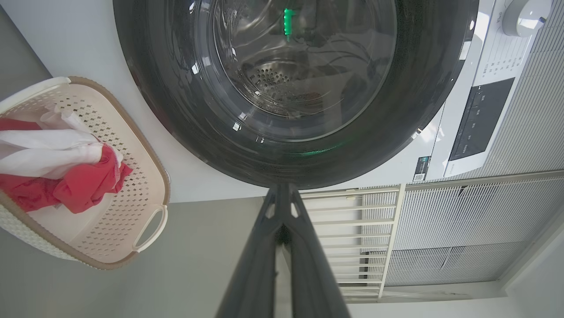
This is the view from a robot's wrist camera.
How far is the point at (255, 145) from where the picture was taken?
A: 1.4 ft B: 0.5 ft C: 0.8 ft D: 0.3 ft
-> A
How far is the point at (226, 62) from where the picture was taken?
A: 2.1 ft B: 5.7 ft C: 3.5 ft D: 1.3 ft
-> D
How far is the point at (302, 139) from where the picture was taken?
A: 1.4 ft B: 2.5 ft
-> A
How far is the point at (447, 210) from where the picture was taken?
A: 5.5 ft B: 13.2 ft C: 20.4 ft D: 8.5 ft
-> A
